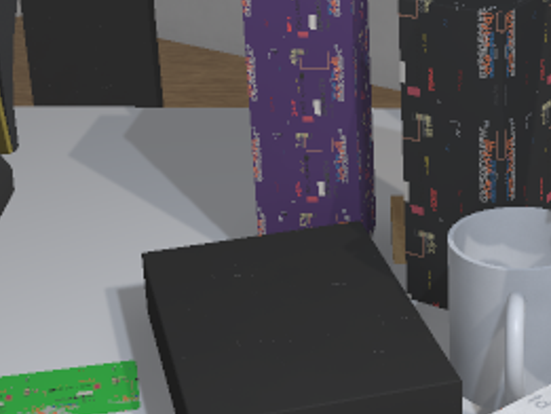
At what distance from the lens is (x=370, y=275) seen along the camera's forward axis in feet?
2.863

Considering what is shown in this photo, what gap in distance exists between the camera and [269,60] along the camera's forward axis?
920mm

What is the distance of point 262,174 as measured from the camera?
95.5 cm

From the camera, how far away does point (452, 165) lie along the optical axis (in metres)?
0.872

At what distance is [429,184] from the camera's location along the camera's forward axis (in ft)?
2.913

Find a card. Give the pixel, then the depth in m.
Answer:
(64, 391), 0.858 m

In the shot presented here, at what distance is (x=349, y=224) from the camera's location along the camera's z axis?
93.8 cm

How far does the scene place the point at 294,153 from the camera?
3.098 feet

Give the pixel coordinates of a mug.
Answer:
(518,303)

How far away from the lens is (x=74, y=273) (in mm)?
996
